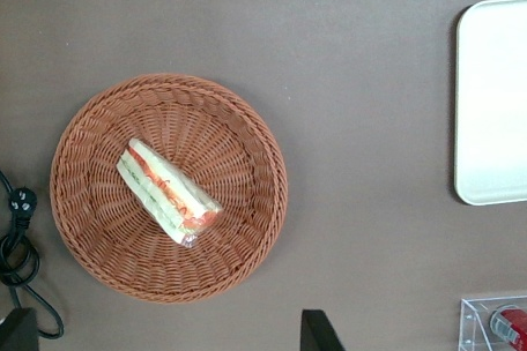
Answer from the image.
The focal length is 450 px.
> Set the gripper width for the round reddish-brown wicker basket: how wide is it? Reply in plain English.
roughly 29.0 cm
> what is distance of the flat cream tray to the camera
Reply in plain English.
Estimated at 58.0 cm.
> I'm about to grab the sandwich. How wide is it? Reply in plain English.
My estimate is 5.8 cm.
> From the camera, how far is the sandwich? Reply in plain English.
I'd estimate 50.4 cm.
